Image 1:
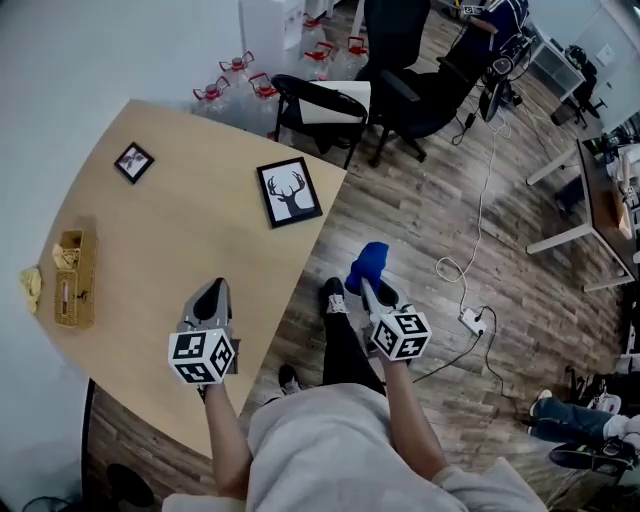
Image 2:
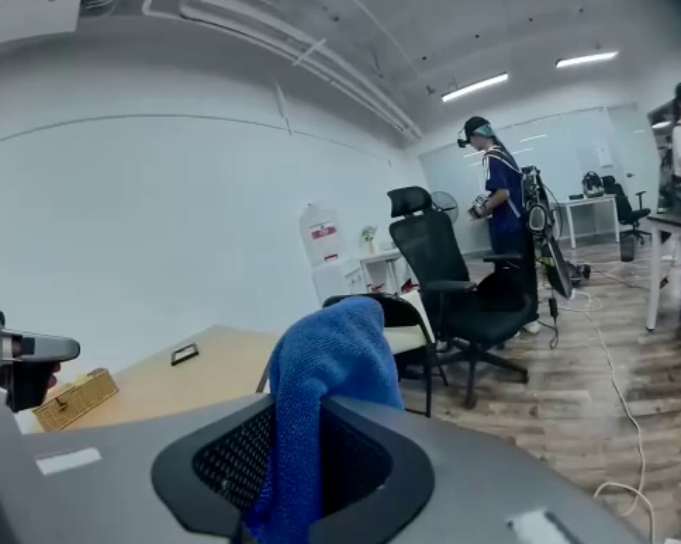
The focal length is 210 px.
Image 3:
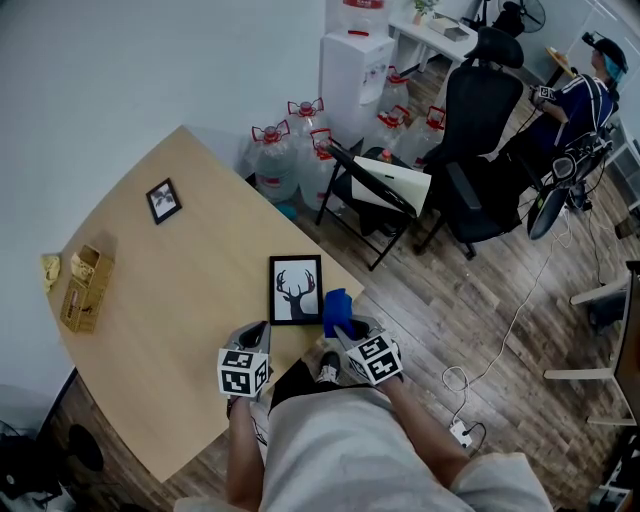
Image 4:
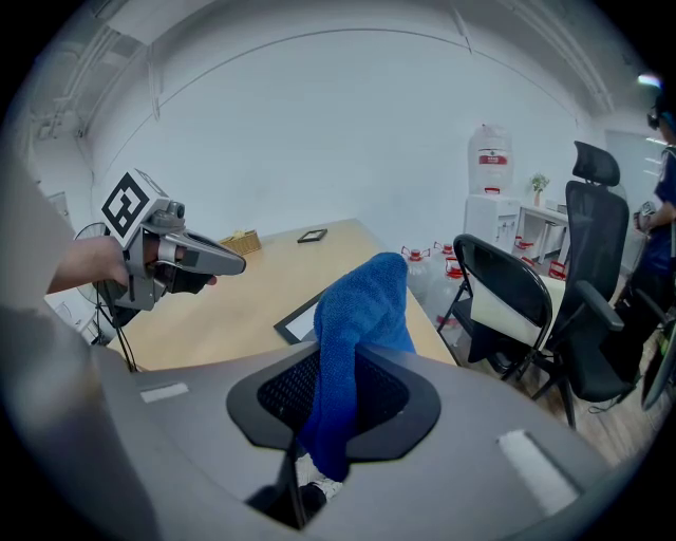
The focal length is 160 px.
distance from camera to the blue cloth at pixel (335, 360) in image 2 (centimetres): 10.1
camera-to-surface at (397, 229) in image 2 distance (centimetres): 128.9
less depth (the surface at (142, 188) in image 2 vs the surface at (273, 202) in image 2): surface at (142, 188) in image 2
